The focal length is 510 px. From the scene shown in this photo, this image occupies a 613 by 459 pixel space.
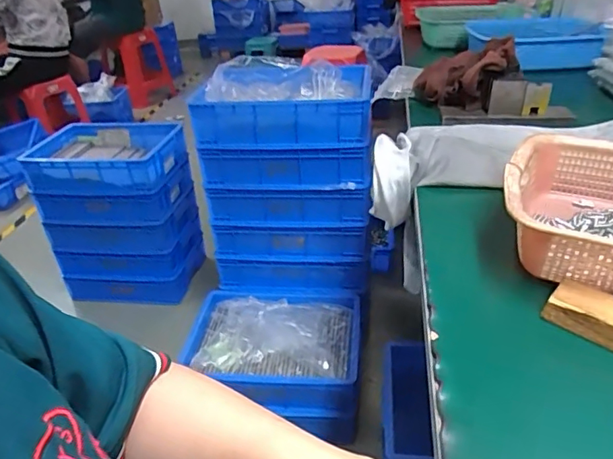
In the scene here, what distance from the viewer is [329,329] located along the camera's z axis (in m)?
1.23

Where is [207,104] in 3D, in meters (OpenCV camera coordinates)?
(-0.217, -0.273, 1.112)

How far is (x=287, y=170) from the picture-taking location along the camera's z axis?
1.18 metres

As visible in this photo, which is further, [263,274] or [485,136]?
[263,274]

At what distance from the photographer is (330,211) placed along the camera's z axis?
1213 mm

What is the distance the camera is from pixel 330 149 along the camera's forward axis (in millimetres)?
1134

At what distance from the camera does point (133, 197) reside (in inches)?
56.54

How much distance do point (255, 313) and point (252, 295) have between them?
70mm

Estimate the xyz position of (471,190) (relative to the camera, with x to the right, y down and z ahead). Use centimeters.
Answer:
(20.7, -5.0, 64.1)

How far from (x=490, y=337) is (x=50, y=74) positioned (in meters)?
2.54

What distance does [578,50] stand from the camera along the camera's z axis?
1.03m

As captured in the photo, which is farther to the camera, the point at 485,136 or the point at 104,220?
the point at 104,220

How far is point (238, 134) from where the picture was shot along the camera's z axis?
1.14m

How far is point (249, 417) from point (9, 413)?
0.15 meters

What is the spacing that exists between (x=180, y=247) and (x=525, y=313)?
127.3 centimetres

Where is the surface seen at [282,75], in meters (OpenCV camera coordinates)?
(-0.060, -0.389, 1.279)

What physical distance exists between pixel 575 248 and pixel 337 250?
0.86 meters

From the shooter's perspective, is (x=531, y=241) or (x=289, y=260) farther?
(x=289, y=260)

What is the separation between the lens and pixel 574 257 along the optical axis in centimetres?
43.4

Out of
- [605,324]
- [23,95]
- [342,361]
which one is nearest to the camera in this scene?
[605,324]

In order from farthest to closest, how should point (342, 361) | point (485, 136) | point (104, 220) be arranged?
point (104, 220), point (342, 361), point (485, 136)

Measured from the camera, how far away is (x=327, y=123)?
1.10 meters

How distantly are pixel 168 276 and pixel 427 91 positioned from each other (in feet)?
3.45
